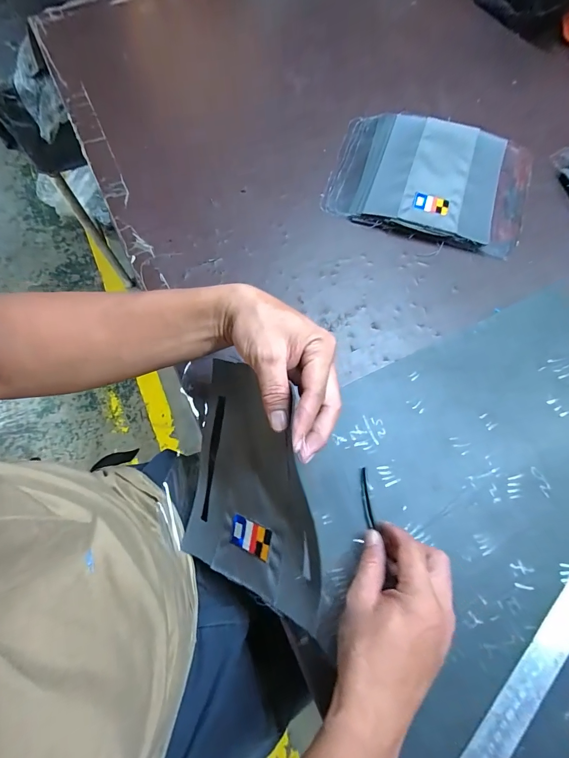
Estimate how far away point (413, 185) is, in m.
0.52
